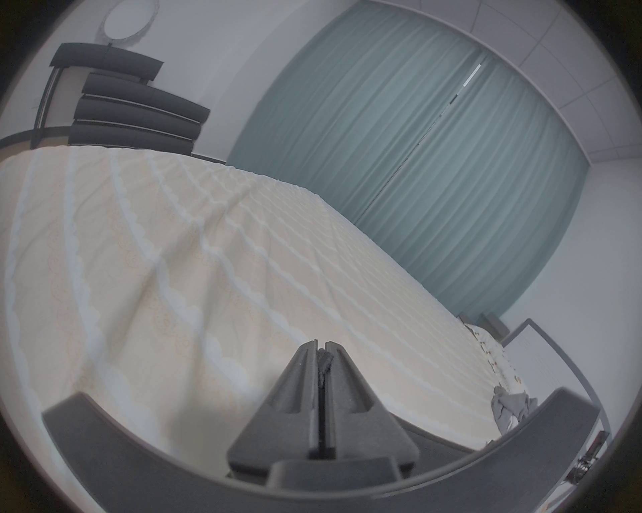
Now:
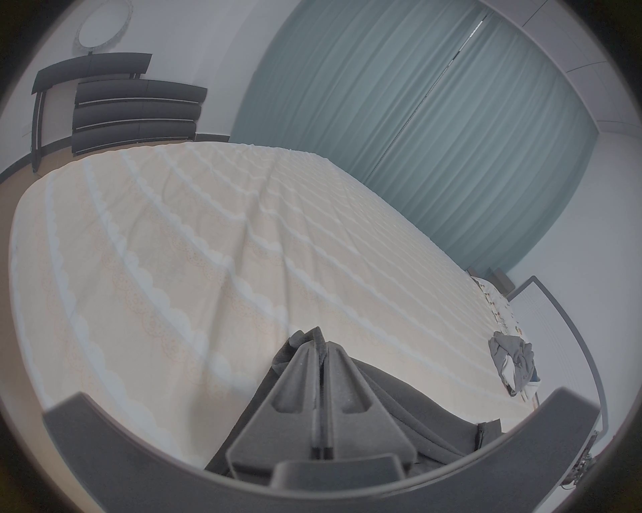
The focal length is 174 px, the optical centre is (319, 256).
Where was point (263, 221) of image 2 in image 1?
[195, 264]
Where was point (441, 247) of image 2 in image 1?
[432, 293]
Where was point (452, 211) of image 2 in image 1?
[445, 255]
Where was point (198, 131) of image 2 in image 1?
[194, 151]
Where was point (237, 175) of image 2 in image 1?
[191, 196]
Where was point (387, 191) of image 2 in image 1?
[378, 233]
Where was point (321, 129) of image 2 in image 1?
[316, 165]
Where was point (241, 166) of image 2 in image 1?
[204, 186]
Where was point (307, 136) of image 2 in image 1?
[301, 171]
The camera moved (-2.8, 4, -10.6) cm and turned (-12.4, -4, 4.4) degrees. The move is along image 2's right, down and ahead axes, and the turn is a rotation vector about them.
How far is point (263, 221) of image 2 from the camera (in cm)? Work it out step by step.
Match in image 1: (195, 264)
Lens distortion: too large to triangulate
Estimated depth ≈ 27.2 cm
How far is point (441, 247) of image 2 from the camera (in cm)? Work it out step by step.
Match in image 1: (432, 293)
Lens distortion: too large to triangulate
Estimated depth ≈ 142.7 cm
